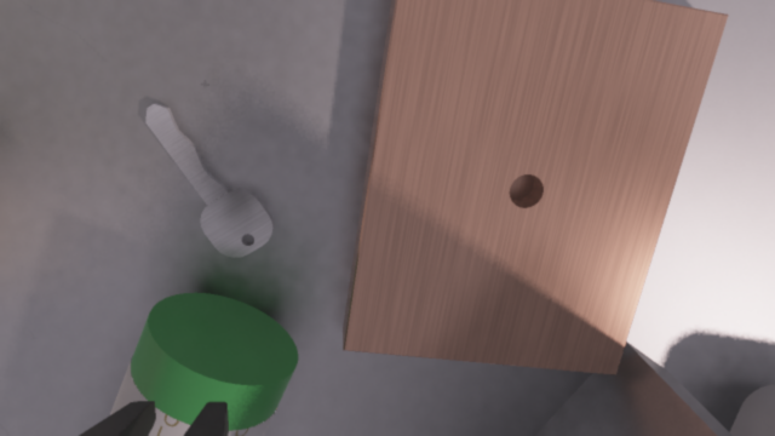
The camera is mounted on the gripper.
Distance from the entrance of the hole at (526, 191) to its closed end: 0.9 centimeters
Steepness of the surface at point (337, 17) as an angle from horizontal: 0 deg
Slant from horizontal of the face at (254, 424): 48 deg
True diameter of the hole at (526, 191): 1.1 centimeters
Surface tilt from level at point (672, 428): 90 deg
